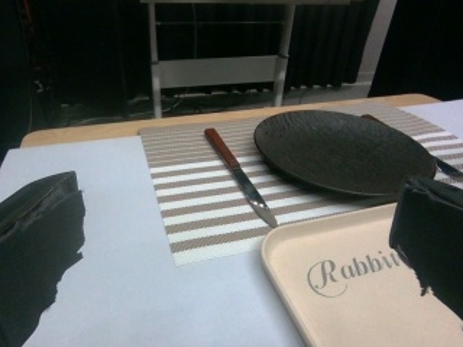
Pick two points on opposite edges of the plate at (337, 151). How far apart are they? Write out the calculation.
True size ≈ 20.1 cm
Opposite edges: (255, 135), (434, 171)
Apparent size = √((434 − 255)² + (171 − 135)²) = 183 px
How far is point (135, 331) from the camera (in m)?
0.205
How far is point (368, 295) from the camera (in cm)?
22.9
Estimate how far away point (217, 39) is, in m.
2.001
